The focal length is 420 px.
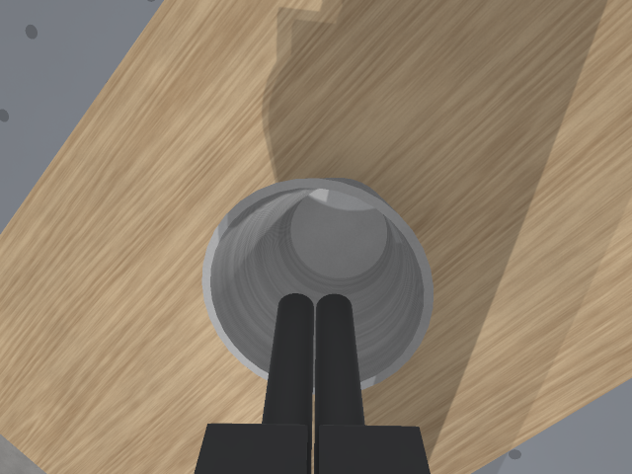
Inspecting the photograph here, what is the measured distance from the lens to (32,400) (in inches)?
11.15

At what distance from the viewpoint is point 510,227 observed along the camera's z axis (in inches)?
7.93

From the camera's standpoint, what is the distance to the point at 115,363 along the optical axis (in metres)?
0.263

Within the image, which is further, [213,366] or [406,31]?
[213,366]

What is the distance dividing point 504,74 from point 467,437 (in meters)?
0.191

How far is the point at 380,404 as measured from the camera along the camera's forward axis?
9.47 inches

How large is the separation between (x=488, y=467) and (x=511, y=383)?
0.057 m

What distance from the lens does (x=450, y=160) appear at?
197mm

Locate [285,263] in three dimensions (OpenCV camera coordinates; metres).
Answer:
(-0.015, 0.013, 0.205)

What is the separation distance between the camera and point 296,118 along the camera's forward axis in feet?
0.666

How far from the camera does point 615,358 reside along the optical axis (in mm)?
211

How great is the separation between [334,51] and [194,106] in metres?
0.073

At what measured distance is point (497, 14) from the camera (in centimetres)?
17.8

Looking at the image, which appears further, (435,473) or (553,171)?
(435,473)

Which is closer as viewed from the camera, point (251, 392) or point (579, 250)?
point (579, 250)

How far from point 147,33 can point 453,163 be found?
0.519 ft

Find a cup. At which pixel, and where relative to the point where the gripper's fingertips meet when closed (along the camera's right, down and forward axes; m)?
(318, 265), offset (0.002, -0.013, 0.069)

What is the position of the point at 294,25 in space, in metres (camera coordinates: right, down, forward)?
(-0.010, -0.096, 0.192)
